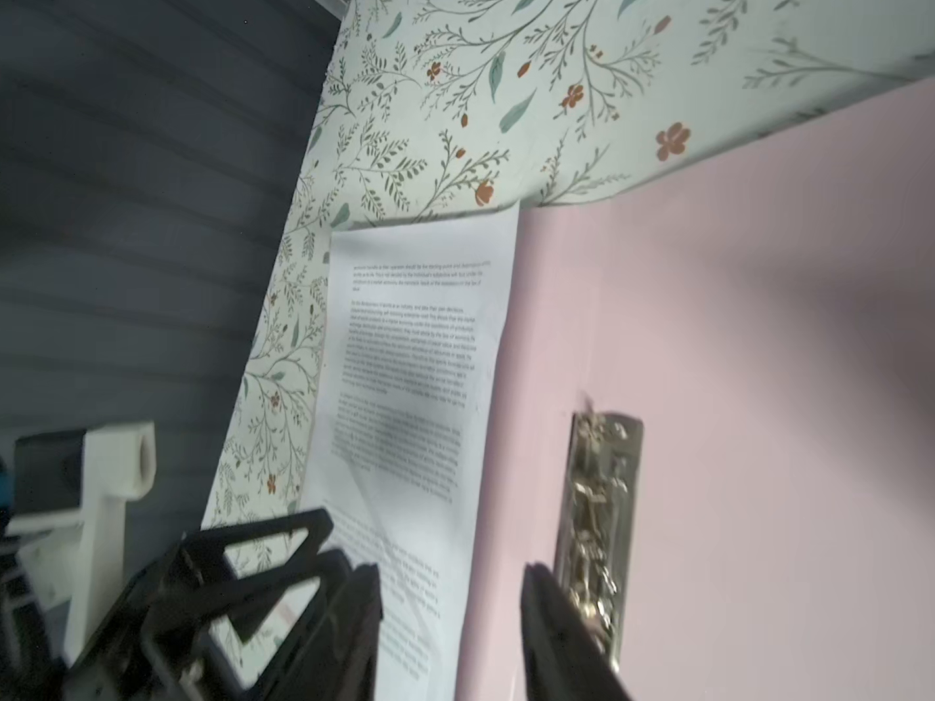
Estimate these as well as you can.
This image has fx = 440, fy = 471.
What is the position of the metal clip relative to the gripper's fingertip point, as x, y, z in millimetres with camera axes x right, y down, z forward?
(73, 6, 117)
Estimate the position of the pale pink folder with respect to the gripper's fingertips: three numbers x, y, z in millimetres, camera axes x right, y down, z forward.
(142, -62, 67)
